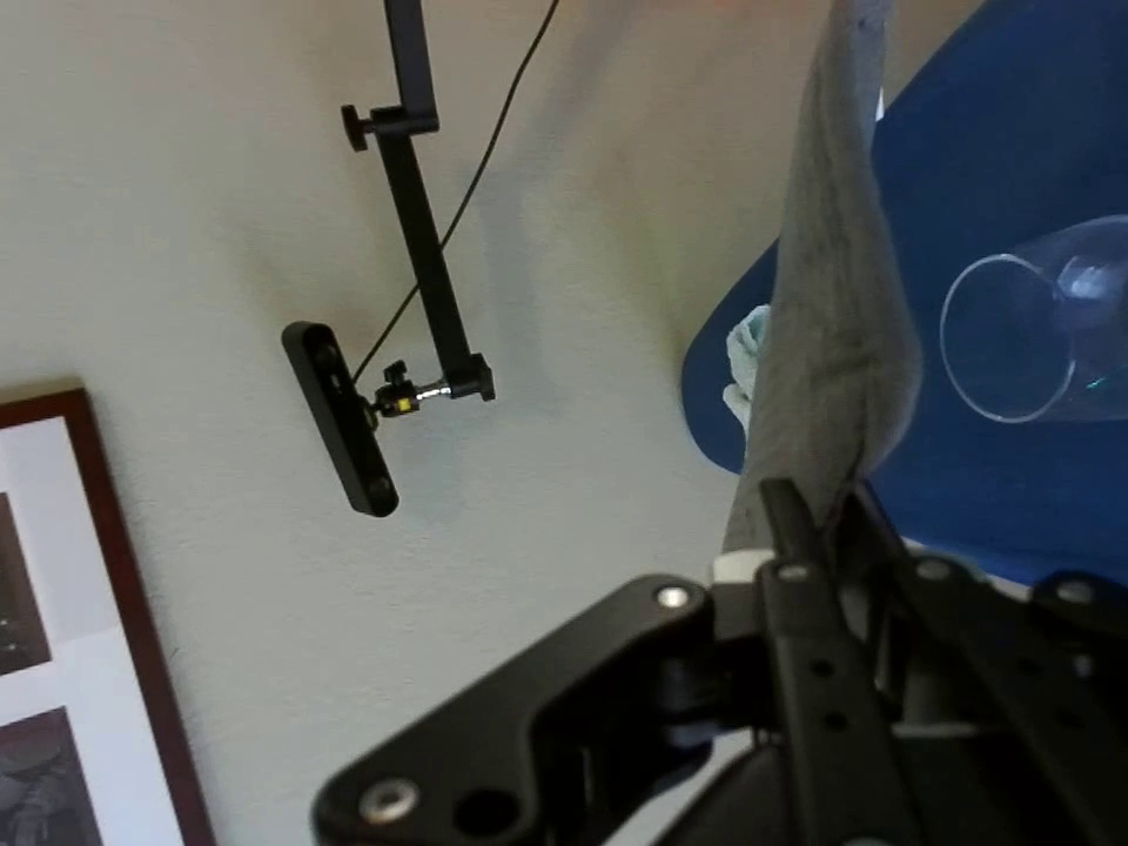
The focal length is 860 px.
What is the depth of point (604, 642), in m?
0.11
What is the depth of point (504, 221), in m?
0.90
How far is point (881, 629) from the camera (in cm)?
13.3
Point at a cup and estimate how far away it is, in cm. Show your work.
Position in the image: (1047, 344)
Opposite edges: (1076, 226), (1092, 419)
Apparent size = √((1092 − 1076)² + (419 − 226)²) = 194 px
Physical size ≈ 8.7 cm
Distance = focal length × physical size ÷ apparent size = 860 × 8.7 ÷ 194 = 38.6 cm
